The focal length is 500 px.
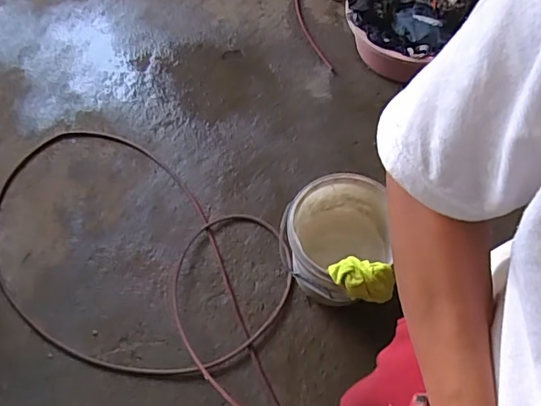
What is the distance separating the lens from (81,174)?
5.384 feet

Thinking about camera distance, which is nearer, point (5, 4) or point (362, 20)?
point (362, 20)

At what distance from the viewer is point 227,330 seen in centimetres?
142.0

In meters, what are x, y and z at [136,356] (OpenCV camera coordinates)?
(-0.376, 0.430, 1.384)

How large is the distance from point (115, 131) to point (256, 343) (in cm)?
87.2

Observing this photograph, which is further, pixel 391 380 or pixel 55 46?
pixel 55 46

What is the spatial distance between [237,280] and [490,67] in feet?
4.226

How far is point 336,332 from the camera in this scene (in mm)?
1421

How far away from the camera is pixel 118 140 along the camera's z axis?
169.9cm

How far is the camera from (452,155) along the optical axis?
12.08 inches

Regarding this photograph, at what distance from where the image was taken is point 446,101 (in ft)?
0.961

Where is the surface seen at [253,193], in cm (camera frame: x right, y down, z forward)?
(-5.6, -2.9, 160.4)

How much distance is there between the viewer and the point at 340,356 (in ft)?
4.544

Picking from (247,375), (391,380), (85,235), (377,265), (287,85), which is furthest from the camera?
(287,85)

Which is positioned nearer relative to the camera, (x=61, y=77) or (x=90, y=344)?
(x=90, y=344)

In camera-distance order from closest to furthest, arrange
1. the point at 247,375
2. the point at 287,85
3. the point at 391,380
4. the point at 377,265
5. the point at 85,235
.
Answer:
1. the point at 391,380
2. the point at 377,265
3. the point at 247,375
4. the point at 85,235
5. the point at 287,85

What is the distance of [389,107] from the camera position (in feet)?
1.231

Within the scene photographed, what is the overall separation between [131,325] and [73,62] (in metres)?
1.042

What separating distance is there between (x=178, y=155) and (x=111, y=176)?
230mm

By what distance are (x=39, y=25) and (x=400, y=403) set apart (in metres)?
1.923

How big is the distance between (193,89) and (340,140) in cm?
57.4

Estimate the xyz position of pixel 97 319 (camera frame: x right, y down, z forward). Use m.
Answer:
(-0.501, 0.338, 1.433)

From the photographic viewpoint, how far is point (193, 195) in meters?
1.603
